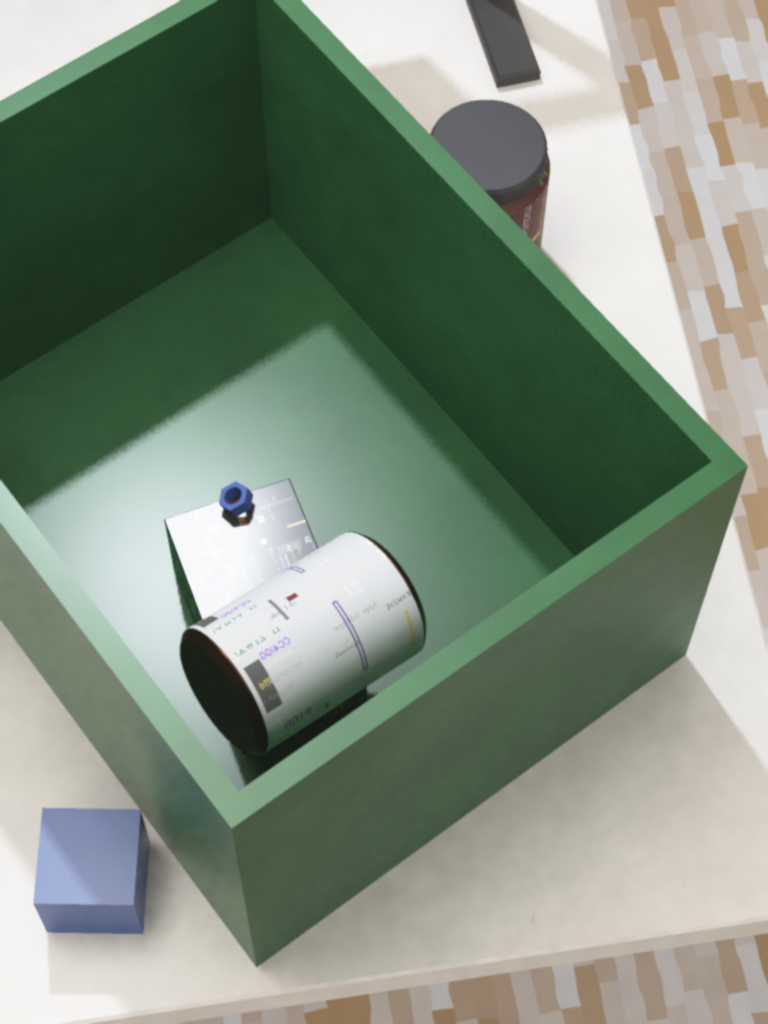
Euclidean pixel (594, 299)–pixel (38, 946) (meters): 0.518
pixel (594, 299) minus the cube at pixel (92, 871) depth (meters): 0.229
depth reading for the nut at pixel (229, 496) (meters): 1.141
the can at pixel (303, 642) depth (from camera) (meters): 1.025
